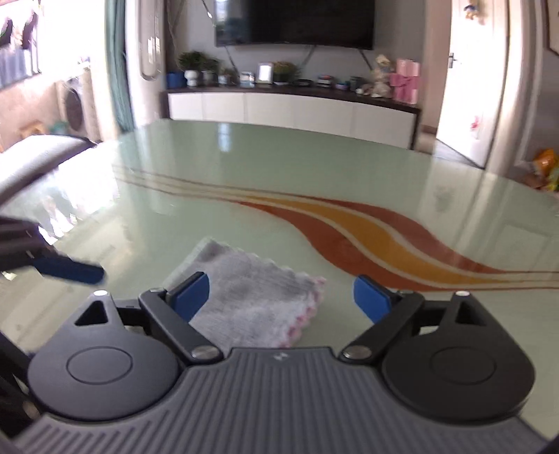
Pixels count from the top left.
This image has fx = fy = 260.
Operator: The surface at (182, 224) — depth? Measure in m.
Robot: 0.289 meters
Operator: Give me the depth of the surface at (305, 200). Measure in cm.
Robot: 33.7 centimeters
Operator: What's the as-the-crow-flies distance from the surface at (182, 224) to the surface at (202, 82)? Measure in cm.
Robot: 218.6 centimeters
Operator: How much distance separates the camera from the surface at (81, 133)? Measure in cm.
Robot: 215.0 centimeters
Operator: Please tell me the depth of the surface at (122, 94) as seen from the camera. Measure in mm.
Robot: 1877 millimeters
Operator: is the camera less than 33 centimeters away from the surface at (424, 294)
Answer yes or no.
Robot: yes
